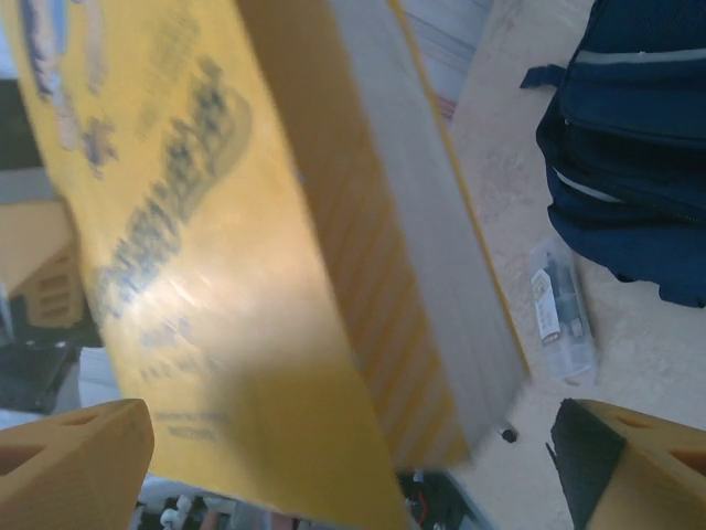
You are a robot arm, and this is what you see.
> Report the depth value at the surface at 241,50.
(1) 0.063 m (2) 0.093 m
1
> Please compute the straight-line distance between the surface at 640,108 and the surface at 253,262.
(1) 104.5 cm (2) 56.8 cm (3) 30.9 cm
3
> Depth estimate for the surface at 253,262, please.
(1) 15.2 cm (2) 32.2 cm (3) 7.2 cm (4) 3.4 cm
3
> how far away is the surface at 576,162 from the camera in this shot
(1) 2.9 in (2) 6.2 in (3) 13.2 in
3
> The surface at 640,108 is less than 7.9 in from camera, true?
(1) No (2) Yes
1
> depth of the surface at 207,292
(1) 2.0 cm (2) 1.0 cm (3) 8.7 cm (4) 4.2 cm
3
